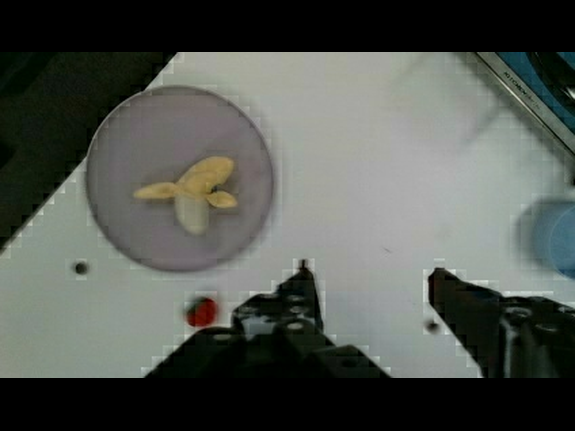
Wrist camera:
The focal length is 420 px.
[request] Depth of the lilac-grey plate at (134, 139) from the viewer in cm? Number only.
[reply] 53.1
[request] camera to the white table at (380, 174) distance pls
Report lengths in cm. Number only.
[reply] 55.5
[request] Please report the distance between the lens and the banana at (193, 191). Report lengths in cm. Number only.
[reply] 52.6
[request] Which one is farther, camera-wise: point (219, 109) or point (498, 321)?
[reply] point (219, 109)
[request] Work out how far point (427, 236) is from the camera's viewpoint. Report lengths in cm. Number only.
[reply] 55.3
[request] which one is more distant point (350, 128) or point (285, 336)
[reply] point (350, 128)
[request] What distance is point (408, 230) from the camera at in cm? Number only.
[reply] 55.3
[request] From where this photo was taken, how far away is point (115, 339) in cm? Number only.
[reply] 54.8
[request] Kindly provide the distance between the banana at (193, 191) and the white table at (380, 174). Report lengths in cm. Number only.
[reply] 24.4
